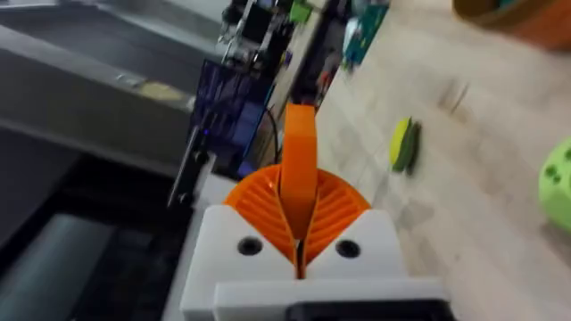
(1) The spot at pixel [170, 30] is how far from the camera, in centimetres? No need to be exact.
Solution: 466
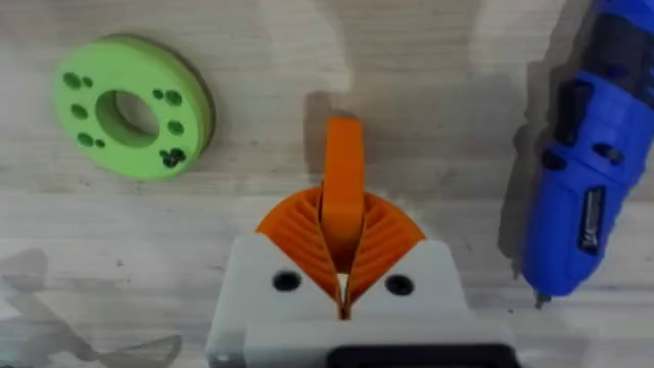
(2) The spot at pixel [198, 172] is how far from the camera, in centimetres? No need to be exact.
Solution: 26
